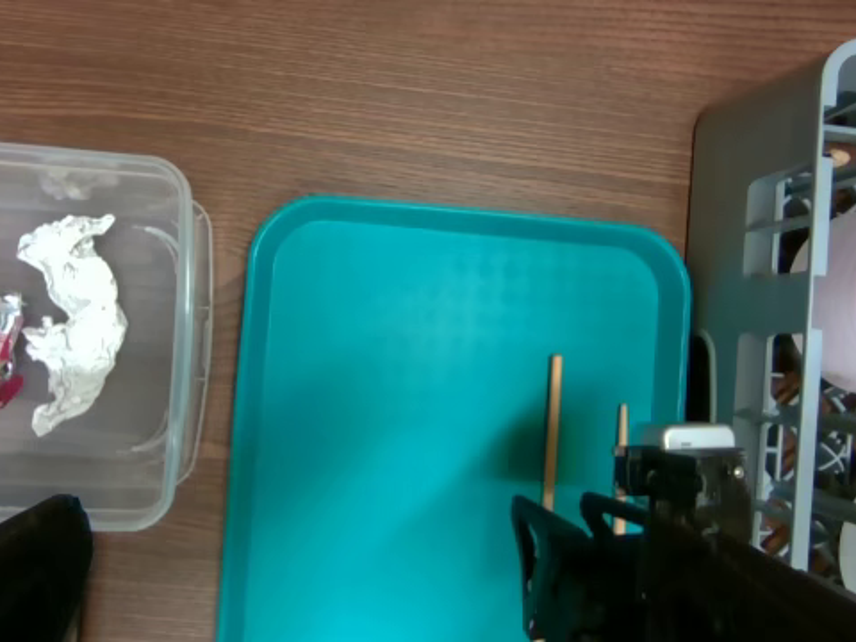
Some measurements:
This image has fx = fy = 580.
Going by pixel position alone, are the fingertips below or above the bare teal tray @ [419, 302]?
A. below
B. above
A
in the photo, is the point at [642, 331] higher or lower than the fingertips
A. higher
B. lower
A
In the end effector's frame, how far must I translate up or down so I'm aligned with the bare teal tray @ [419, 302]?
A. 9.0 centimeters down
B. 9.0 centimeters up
A
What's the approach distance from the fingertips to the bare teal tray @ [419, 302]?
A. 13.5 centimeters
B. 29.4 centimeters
B
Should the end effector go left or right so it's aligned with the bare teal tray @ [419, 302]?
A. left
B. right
B
